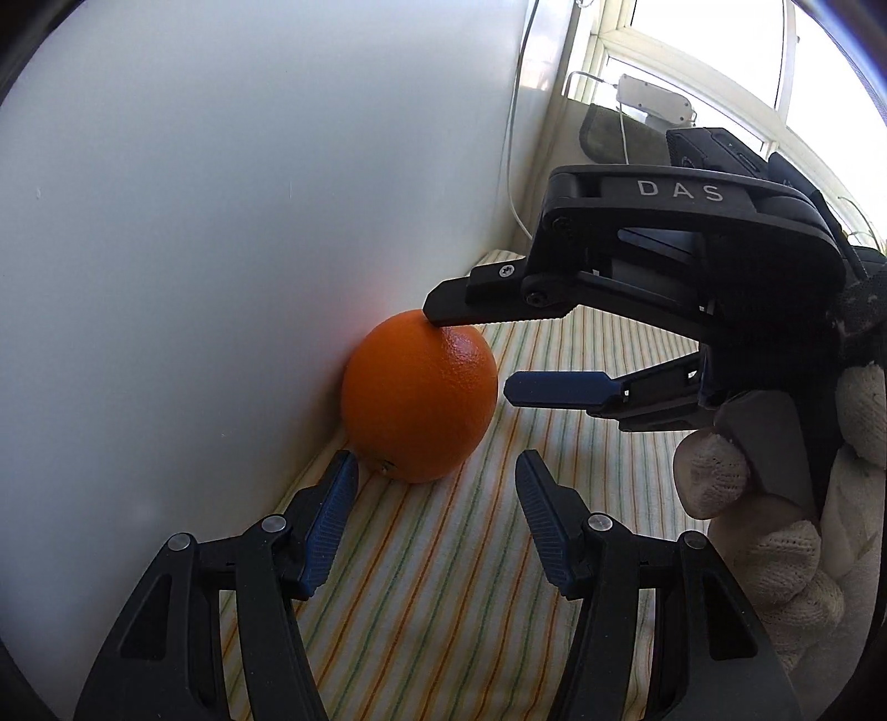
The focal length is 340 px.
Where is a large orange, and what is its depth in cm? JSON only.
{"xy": [420, 386], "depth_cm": 11.2}
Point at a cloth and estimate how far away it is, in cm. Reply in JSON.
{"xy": [438, 617], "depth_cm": 9.7}
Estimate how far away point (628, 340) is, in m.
0.248
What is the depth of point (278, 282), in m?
0.076
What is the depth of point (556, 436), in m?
0.168
